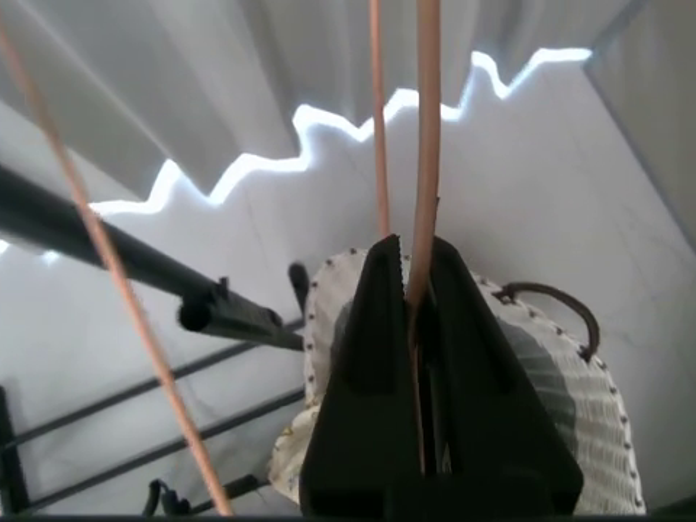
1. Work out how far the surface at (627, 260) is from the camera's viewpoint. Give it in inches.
About 42.5 in.
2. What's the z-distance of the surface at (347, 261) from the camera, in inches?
That's 26.2 in.
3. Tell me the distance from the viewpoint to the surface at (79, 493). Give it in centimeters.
Maybe 101.4 cm.
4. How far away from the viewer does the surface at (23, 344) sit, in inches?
I'd say 43.0 in.
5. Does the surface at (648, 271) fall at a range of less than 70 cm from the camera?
No.
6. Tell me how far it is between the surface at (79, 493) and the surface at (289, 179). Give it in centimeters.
I'd say 83.1 cm.
